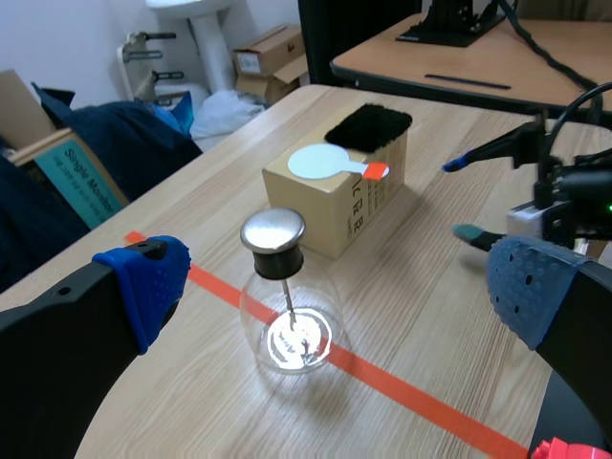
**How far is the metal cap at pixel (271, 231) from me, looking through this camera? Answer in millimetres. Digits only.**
274

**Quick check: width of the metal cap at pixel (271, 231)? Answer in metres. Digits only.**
0.047

